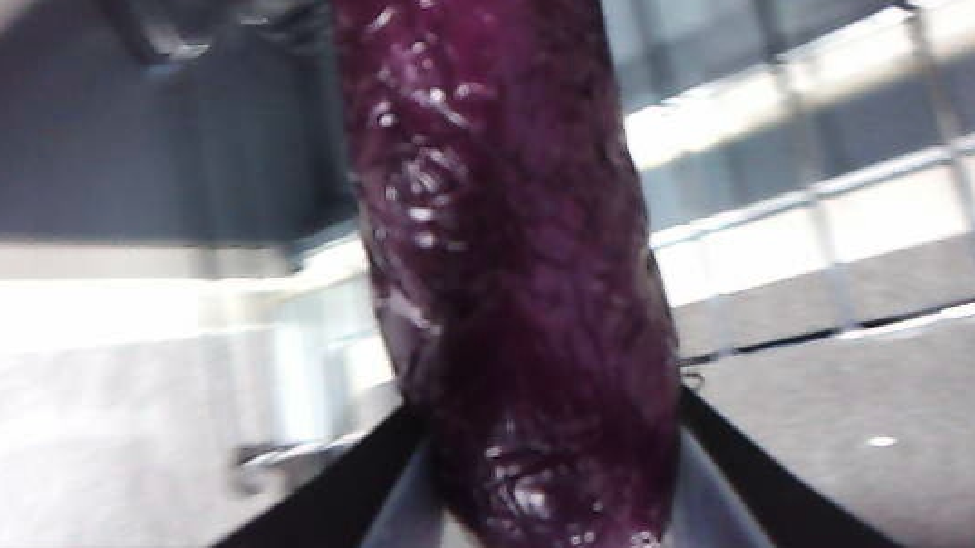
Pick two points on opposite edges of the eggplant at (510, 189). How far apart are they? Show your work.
Real span ≈ 3.4 cm
Endpoints: (361, 216), (634, 167)
Span in the image = √((634 - 361)² + (216 - 167)²) = 277 px
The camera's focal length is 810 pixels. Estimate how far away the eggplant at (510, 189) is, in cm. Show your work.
Distance = focal length · real span / span in the image = 810 · 3.4 / 277 = 9.9 cm
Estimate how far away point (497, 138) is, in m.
0.092
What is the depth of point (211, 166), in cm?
24.8
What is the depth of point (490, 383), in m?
0.097
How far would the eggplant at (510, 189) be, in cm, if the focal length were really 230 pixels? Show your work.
Distance = focal length · real span / span in the image = 230 · 3.4 / 277 = 2.8 cm
